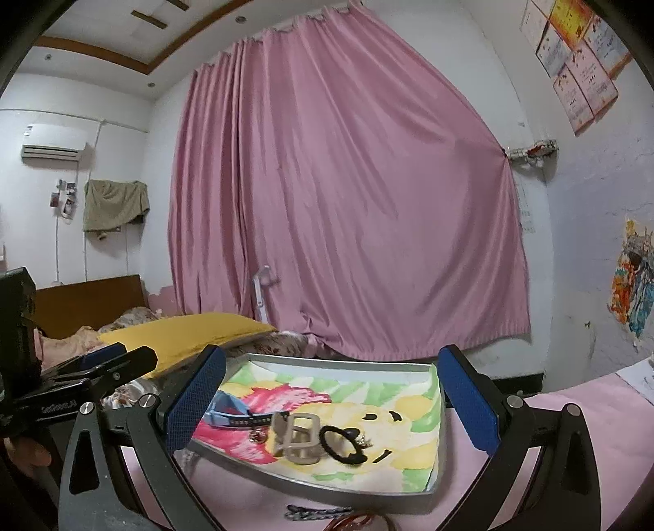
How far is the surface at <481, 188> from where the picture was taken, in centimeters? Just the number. 105.7
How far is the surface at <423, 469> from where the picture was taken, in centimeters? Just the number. 17.1
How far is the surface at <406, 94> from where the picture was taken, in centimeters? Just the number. 109.0
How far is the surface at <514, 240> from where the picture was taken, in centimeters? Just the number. 103.3
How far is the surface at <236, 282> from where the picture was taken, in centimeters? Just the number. 165.3
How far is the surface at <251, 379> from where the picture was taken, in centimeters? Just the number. 40.9
